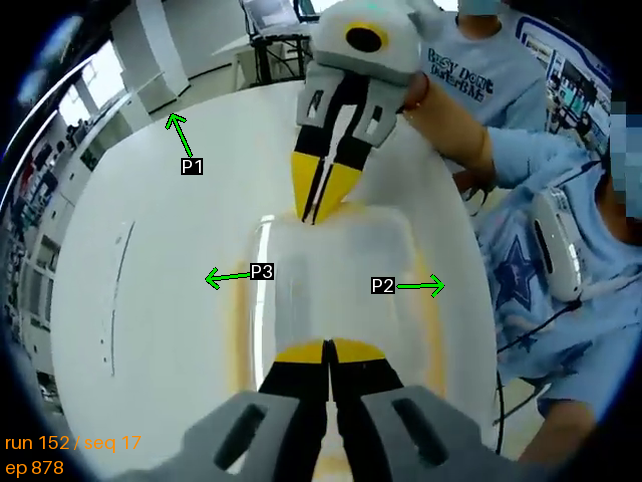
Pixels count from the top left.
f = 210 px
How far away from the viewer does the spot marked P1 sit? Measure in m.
Roughly 0.467 m.
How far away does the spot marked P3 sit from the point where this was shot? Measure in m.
0.223 m.
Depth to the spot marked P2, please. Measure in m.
Depth: 0.209 m.
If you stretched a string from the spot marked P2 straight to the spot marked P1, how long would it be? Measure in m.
Roughly 0.830 m.
